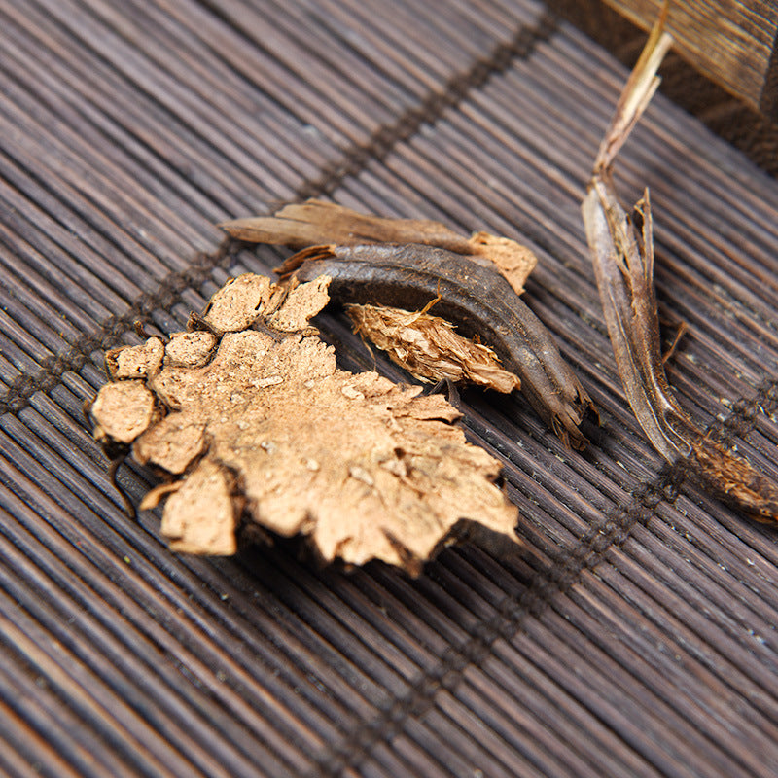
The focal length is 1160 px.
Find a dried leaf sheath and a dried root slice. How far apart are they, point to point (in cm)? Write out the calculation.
Dried leaf sheath: pixel (462, 308), depth ≈ 13.0 cm
Dried root slice: pixel (299, 442), depth ≈ 11.9 cm
Gap in the image plane ≈ 2.3 cm
Depth gap = 13.0 - 11.9 = 1.1 cm
Total distance = √(gap in the image plane² + depth gap²) = √(2.3² + 1.1²) = 2.5 cm
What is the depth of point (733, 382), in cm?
13.6
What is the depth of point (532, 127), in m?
0.153
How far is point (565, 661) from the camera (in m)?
0.119
